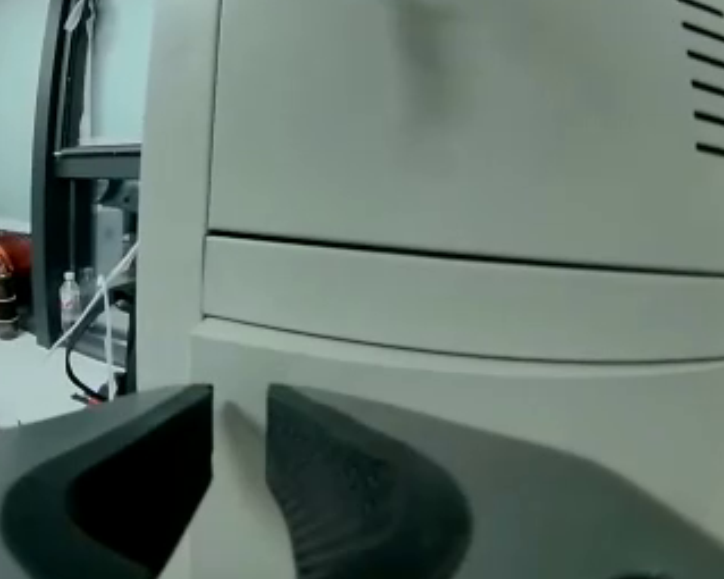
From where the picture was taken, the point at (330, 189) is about 10 cm away.
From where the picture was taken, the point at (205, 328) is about 12 cm away.
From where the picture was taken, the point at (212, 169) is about 10 cm away.
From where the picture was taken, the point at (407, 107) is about 10 cm away.
